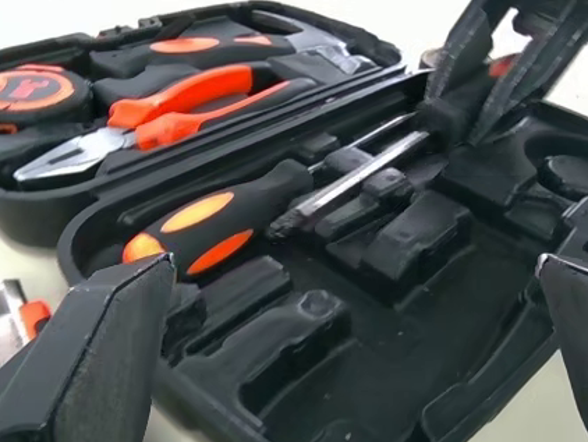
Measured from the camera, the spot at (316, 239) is 207 mm away.
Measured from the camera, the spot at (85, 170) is 220 mm away.
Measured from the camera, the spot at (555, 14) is 239 mm away.
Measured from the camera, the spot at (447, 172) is 242 mm away.
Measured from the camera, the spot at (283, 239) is 213 mm away.
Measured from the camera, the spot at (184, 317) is 165 mm away.
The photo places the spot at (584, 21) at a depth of 226 mm.
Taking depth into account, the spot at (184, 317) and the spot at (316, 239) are 63 mm apart.
